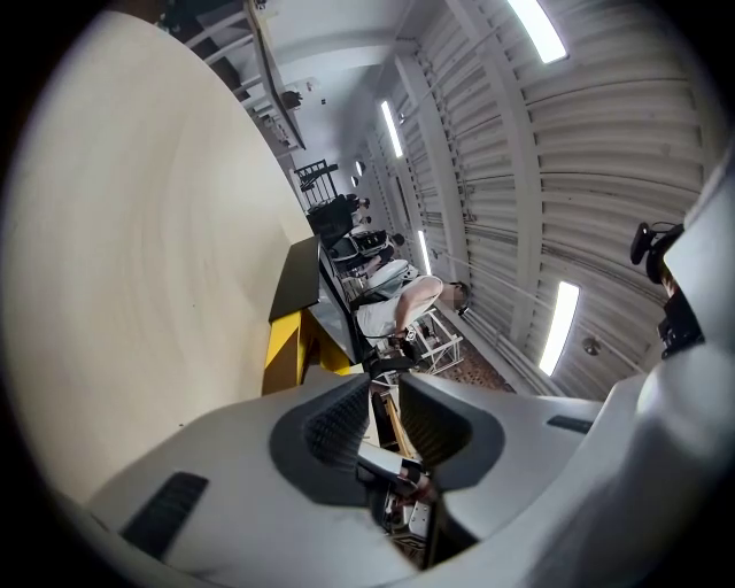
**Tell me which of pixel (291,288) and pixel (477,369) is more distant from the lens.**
pixel (477,369)

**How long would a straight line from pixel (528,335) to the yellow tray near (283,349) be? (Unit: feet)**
10.5 feet

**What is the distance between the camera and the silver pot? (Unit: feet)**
not found

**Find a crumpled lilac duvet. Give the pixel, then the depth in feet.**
not in this picture

